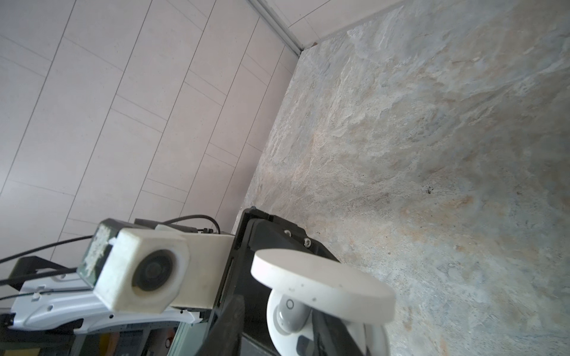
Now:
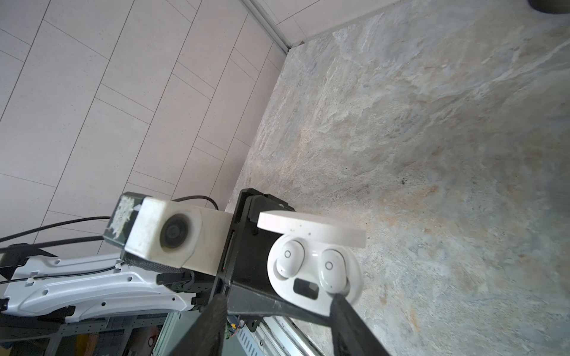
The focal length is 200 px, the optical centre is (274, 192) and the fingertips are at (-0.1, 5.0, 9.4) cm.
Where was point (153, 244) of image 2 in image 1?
[122, 291]
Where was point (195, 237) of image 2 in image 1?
[181, 274]
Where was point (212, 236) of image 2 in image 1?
[206, 266]
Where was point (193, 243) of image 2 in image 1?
[178, 281]
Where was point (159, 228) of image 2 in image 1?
[131, 271]
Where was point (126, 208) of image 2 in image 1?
[101, 240]
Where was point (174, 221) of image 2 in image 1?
[154, 258]
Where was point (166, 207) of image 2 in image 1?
[139, 245]
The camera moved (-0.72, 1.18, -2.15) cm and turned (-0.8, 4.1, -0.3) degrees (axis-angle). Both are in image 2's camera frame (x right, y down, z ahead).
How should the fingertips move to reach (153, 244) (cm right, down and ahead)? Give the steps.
In image 1: (122, 291)
Lens distortion: small
With the camera's turn undone = (122, 291) rotated by (0.8, -4.1, 0.3) degrees = (99, 292)
Shift in x = 99 − 153 = -54 px
Pixels from centre = 99 − 274 = -175 px
Depth = (focal length × move right − pixels from centre × move ahead) ÷ shift = (200 × (-0.72) − (-175) × (-2.15)) ÷ (-54) = (-144 − 376.25) ÷ (-54) = -520.25 ÷ (-54) = 9.6 cm
Right of the camera ≈ -5.8 cm
Down from the camera ≈ 2.3 cm
Offset = (right, down, depth) − fingertips = (-5.8, 2.3, 9.6) − (-0.1, 5.0, 9.4) = (-5.7, -2.7, 0.2) cm
Is that point where the fingertips would close? no
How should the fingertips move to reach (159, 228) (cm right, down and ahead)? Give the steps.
In image 1: (131, 271)
Lens distortion: small
With the camera's turn undone = (131, 271) rotated by (0.8, -4.1, 0.3) degrees = (109, 271)
Shift in x = 109 − 159 = -50 px
Pixels from centre = 109 − 274 = -165 px
Depth = (focal length × move right − pixels from centre × move ahead) ÷ shift = (200 × (-0.72) − (-165) × (-2.15)) ÷ (-50) = (-144 − 354.75) ÷ (-50) = -498.75 ÷ (-50) = 10.0 cm
Right of the camera = (x − centre x) × depth ÷ focal length = (159 − 274) × 10.0 ÷ 200 = -5.8 cm
Down from the camera = (y − centre y) × depth ÷ focal length = (228 − 192) × 10.0 ÷ 200 = 1.8 cm
Offset = (right, down, depth) − fingertips = (-5.8, 1.8, 10.0) − (-0.1, 5.0, 9.4) = (-5.7, -3.2, 0.6) cm
Is that point where the fingertips would close? no
